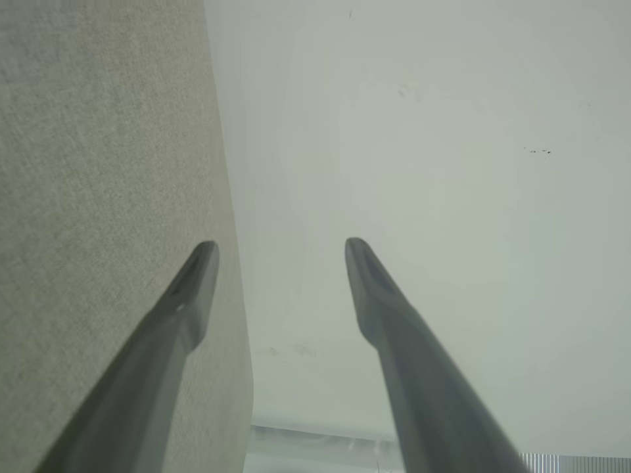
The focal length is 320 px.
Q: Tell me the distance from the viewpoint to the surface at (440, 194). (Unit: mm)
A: 615 millimeters.
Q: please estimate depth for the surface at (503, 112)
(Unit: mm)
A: 524 millimeters.
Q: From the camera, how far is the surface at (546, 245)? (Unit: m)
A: 0.666 meters.
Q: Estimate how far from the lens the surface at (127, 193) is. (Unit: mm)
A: 169 millimeters.
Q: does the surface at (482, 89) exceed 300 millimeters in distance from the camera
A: Yes.
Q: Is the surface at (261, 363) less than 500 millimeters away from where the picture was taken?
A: No.
